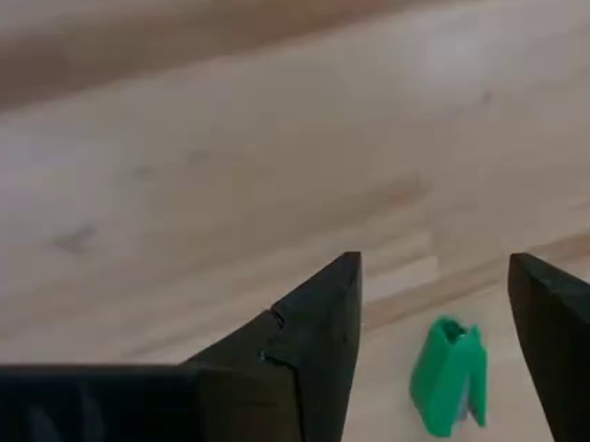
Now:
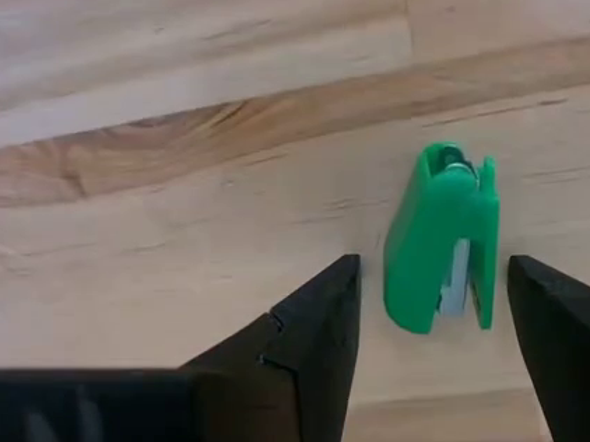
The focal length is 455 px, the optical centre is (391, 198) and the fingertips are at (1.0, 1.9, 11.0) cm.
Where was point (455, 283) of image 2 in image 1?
[463, 401]
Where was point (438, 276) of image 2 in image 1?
[455, 397]
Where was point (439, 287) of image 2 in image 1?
[456, 405]
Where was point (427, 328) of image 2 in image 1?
[448, 432]
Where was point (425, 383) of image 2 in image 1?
out of view
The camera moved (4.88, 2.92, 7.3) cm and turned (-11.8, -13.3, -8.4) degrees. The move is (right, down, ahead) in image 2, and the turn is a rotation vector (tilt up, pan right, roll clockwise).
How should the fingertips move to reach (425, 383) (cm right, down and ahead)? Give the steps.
In image 1: out of view, so can't triangulate
Depth by eye ≈ 13.1 cm
Right of the camera = (x - centre x) × depth / focal length = (425 - 391) × 13.1 / 455 = 1.0 cm
Down from the camera = (y - centre y) × depth / focal length = (383 - 198) × 13.1 / 455 = 5.3 cm
Offset = (right, down, depth) - fingertips = (1.0, 5.3, 13.1) - (1.0, 1.9, 11.0) = (0.0, 3.4, 2.1) cm
Between the fingers? no
